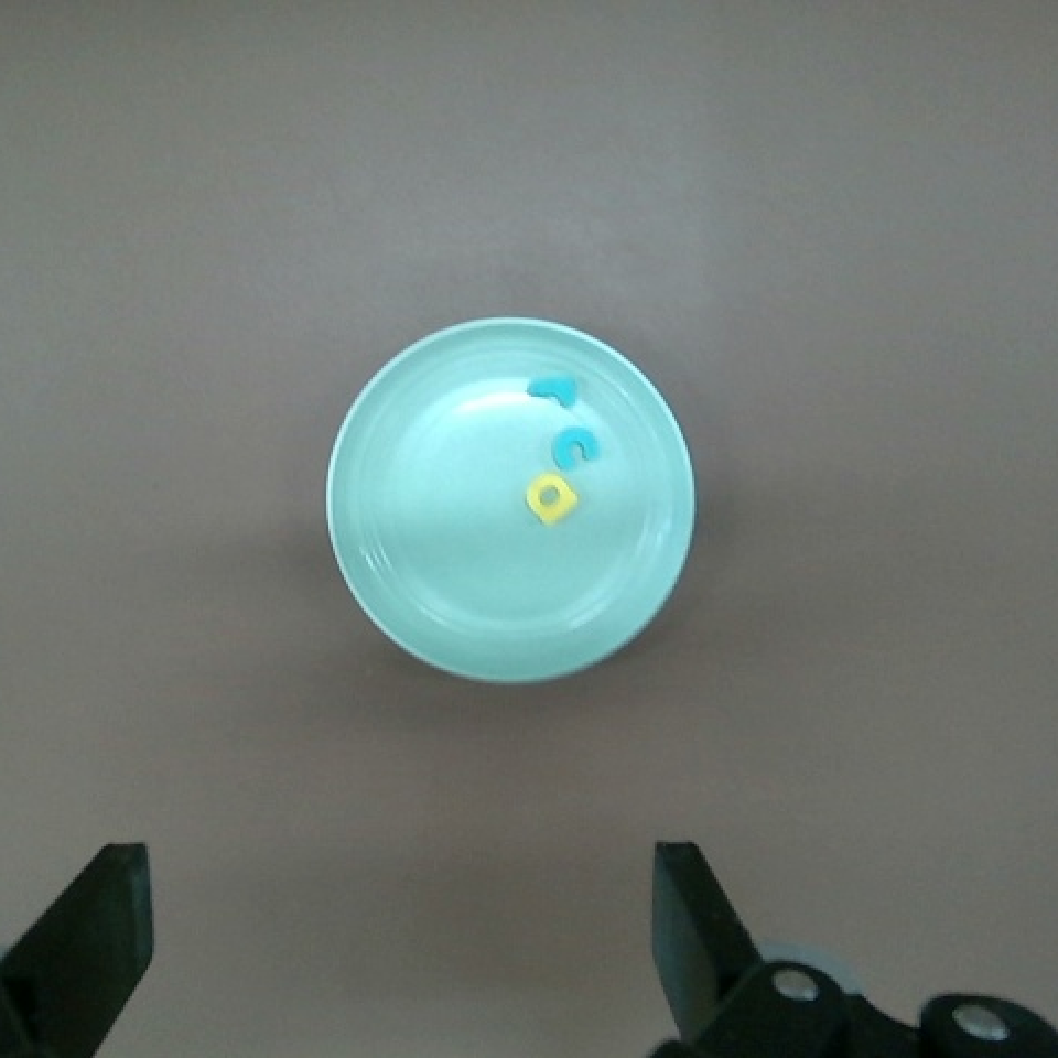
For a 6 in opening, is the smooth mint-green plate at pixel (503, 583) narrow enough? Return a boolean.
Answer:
False
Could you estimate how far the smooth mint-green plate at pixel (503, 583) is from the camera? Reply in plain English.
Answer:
The smooth mint-green plate at pixel (503, 583) sits 0.484 m from the camera.
